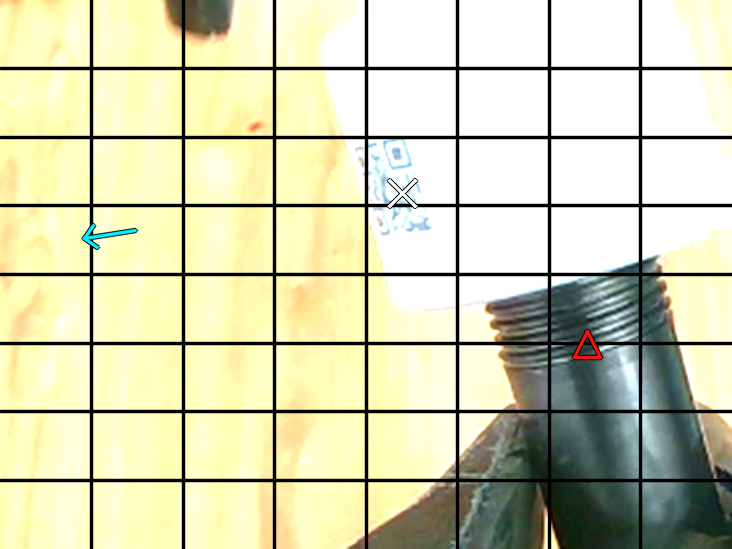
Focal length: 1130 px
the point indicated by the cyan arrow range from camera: 474 mm
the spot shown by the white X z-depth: 111 mm
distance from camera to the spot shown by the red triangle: 110 mm
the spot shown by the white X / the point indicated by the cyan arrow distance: 378 mm
